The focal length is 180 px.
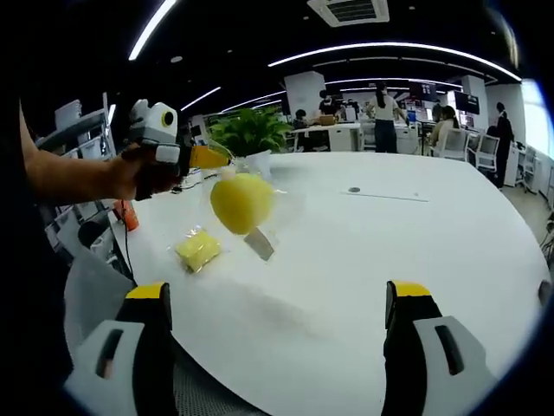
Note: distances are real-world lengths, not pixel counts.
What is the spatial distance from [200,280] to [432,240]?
49.1 centimetres

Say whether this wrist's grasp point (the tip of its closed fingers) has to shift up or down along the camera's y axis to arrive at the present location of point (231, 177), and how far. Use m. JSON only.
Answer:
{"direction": "up", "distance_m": 0.089}

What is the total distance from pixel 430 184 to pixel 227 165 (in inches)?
26.99

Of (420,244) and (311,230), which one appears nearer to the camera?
(420,244)

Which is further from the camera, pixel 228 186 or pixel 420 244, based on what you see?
pixel 420 244

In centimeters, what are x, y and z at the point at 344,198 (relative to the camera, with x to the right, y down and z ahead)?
(20.2, -1.8, 52.8)

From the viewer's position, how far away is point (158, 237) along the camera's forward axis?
20.39 inches

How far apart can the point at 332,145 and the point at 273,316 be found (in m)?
3.161

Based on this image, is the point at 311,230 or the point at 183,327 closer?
the point at 183,327

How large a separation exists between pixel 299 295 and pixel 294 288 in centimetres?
1.7

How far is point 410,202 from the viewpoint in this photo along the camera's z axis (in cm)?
42.8

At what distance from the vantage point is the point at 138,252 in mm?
442

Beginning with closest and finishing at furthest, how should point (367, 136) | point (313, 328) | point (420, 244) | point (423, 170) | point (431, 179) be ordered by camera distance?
point (313, 328) < point (420, 244) < point (431, 179) < point (423, 170) < point (367, 136)

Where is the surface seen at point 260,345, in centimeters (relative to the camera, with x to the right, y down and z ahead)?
(-2.4, 18.8, 19.1)

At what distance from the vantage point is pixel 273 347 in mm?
186

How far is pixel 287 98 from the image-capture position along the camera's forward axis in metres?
4.932

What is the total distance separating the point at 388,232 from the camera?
1.134 ft

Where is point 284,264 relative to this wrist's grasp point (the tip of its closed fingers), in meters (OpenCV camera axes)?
(0.000, 0.058, 0.206)

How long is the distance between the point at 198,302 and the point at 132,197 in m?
0.216

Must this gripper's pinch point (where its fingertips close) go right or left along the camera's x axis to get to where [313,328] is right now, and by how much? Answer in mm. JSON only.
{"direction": "right", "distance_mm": 37}

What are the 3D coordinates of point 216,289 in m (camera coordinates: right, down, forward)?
(-0.113, 0.155, 0.297)

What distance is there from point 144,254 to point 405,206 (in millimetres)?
774

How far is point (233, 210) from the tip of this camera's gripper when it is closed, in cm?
11.6

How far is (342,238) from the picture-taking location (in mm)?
366

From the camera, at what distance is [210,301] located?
0.272 meters

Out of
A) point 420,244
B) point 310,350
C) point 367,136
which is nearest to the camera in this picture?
point 310,350

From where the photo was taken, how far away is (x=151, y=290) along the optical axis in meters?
0.080
